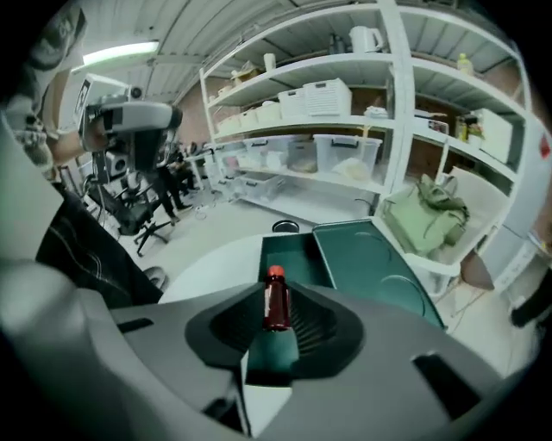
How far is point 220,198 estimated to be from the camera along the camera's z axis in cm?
224.8

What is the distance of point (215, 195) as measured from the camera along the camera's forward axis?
2.409 m

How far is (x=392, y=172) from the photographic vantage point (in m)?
0.621

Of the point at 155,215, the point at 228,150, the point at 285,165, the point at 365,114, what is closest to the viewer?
the point at 365,114

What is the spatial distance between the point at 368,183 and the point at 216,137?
5.804ft

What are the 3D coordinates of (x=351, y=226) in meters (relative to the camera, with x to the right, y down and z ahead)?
(0.158, 0.019, 0.248)

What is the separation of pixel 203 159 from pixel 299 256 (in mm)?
3299

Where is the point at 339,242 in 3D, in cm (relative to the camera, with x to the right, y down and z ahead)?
(11.7, 4.5, 22.2)

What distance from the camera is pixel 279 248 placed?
289 mm

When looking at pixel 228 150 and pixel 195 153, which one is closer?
pixel 228 150

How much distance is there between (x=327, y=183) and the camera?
155.3cm

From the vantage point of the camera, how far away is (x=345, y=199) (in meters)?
1.442

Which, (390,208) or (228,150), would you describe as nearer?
(390,208)

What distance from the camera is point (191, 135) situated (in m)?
2.874

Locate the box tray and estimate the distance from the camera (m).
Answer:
(295, 257), 0.285 m

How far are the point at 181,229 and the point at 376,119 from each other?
7.618 ft

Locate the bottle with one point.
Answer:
[276, 302]

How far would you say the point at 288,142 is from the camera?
94.5 cm

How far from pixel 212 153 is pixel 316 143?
6.269 ft
